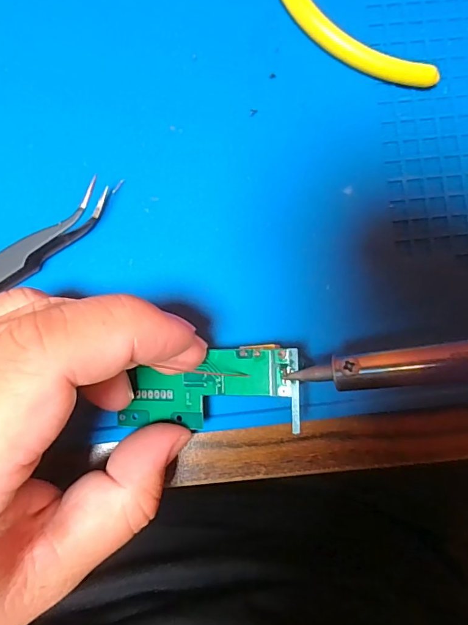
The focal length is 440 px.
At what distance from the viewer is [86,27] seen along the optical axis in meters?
0.177

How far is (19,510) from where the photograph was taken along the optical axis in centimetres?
11.4

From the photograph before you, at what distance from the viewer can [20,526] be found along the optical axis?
0.383ft

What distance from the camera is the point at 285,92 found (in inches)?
6.97

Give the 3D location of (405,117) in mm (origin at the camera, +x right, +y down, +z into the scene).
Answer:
(68, -77, 179)

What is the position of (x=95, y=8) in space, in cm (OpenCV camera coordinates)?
(-5.5, -12.0, 17.8)

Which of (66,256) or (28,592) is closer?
(28,592)

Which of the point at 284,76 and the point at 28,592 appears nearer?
the point at 28,592

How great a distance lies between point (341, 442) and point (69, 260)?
12.7 cm

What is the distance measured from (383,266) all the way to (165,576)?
21.6cm

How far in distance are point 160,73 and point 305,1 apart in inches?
2.43

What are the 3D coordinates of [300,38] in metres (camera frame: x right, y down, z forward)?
(0.026, -0.107, 0.177)

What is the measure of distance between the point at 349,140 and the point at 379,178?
1.9 centimetres

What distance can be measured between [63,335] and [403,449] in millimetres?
138

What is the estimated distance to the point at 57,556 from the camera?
12.3 centimetres

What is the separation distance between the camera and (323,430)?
17.1cm

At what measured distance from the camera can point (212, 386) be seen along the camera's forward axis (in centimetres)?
15.5

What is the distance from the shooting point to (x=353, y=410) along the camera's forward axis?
0.172 m

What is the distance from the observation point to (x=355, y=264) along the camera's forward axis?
17.4cm

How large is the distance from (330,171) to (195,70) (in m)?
0.067
